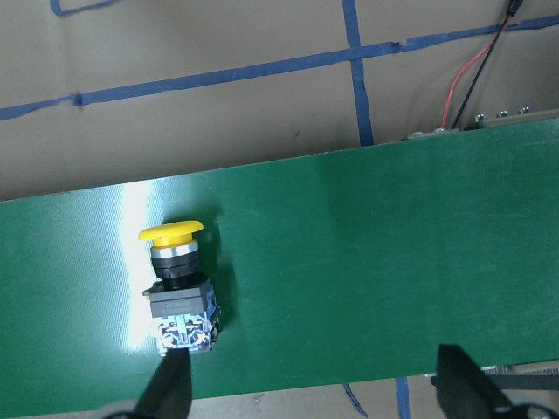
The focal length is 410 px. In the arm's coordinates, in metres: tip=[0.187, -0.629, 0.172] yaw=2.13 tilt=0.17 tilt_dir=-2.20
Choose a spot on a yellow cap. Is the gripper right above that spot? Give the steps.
Yellow cap: at (173, 235)
Spot straight below the gripper: (310, 304)
Offset right in the picture ≈ -0.082 m
Offset up in the picture ≈ 0.048 m
Picture right, in the arm's axes = (cos(yaw), sin(yaw)) = (cos(2.13), sin(2.13)) = (-0.531, 0.848)
Picture up, in the arm's axes = (-sin(yaw), cos(yaw)) = (-0.848, -0.531)
Move = offset right × picture right + offset up × picture up = -0.082 × (-0.531, 0.848) + 0.048 × (-0.848, -0.531) = (0.003, -0.095) m
New position = tip + move = (0.187, -0.629) + (0.003, -0.095) = (0.190, -0.724) m
Length of the move = √(0.003² + (-0.095)²) = 0.095 m
Lined up (within 0.02 m)? 0.095 ≥ 0.02, so no
